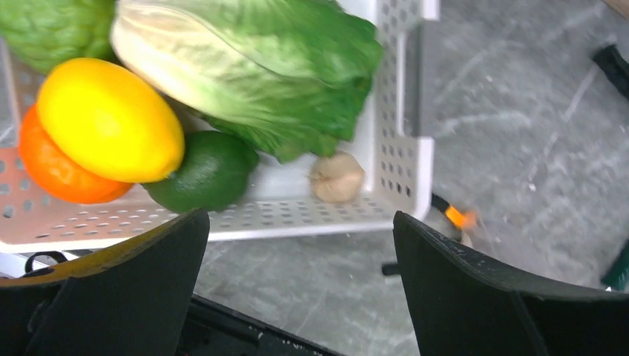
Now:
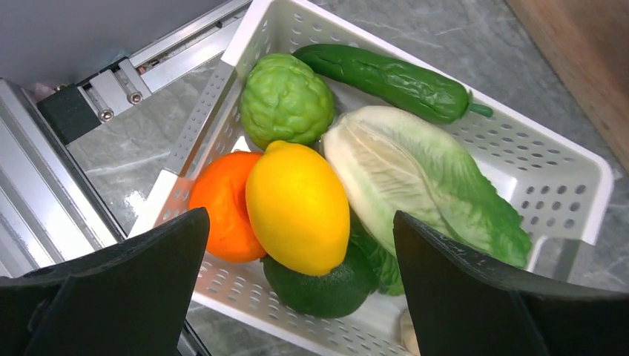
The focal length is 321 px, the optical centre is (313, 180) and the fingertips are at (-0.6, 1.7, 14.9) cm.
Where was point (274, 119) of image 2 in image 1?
[42, 45]
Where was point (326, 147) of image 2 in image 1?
[117, 49]
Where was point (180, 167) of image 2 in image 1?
out of view
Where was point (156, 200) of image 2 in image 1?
out of view
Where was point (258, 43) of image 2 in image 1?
out of view
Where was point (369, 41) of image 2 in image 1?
out of view
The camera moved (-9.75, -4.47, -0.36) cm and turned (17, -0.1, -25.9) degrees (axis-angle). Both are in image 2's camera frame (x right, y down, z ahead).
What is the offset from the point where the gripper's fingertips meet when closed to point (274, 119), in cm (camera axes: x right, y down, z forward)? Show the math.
Same point in image 1: (42, 45)
Lens distortion: small
With the camera's turn undone = (42, 45) rotated by (-17, 0.1, 25.9) degrees = (131, 55)
Shift in x = 131 - 274 = -143 px
Pixels from centre = 131 - 313 = -182 px
Depth = (focal length * move right - pixels from centre * move ahead) / shift = (321 * (-9.75) - (-182) * (-0.36)) / (-143) = (-3129.75 - 65.52) / (-143) = -3195.27 / (-143) = 22.3 cm
Right of the camera = (x - centre x) * depth / focal length = (274 - 313) * 22.3 / 321 = -2.7 cm
Down from the camera = (y - centre y) * depth / focal length = (119 - 180) * 22.3 / 321 = -4.2 cm
From the fingertips = (right, down, depth) - fingertips = (-2.7, -4.2, 22.3) - (-0.6, 1.7, 14.9) = (-2.1, -5.9, 7.4) cm
Between the fingers? no
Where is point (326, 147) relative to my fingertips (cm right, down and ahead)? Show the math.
Same point in image 1: (117, 49)
Lens distortion: small
With the camera's turn undone = (117, 49) rotated by (-17, 0.1, 25.9) degrees = (187, 85)
Shift in x = 187 - 326 = -139 px
Pixels from centre = 187 - 313 = -126 px
Depth = (focal length * move right - pixels from centre * move ahead) / shift = (321 * (-9.75) - (-126) * (-0.36)) / (-139) = (-3129.75 - 45.36) / (-139) = -3175.11 / (-139) = 22.8 cm
Right of the camera = (x - centre x) * depth / focal length = (326 - 313) * 22.8 / 321 = 0.9 cm
Down from the camera = (y - centre y) * depth / focal length = (147 - 180) * 22.8 / 321 = -2.3 cm
From the fingertips = (right, down, depth) - fingertips = (0.9, -2.3, 22.8) - (-0.6, 1.7, 14.9) = (1.5, -4.0, 7.9) cm
Between the fingers? no
